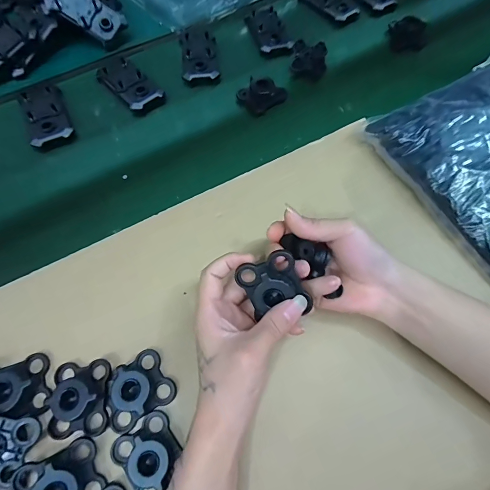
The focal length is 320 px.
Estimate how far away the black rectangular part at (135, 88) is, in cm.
44.5
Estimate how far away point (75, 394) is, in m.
0.259
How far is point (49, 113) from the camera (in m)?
0.414
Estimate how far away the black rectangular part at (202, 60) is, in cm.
47.3
